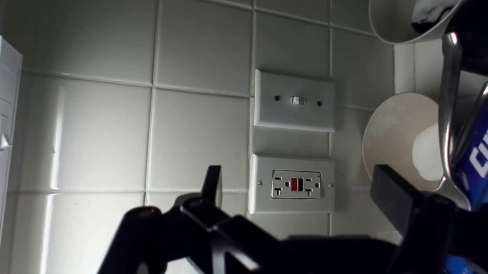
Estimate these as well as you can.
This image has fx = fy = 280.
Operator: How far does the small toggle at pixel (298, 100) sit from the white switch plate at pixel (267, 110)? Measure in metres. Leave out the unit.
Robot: 0.046
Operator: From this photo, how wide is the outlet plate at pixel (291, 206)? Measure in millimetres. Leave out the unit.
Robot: 66
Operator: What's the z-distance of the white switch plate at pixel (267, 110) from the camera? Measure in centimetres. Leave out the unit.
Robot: 33.6
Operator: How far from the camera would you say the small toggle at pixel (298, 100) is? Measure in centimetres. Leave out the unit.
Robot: 35.2
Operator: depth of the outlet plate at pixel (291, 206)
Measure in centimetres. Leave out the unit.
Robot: 33.7
